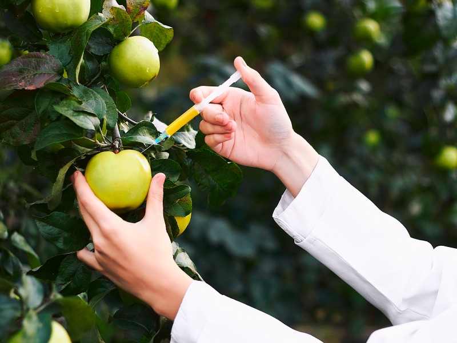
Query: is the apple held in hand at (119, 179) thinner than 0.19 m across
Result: Yes
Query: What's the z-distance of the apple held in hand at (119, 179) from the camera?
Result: 96.5 cm
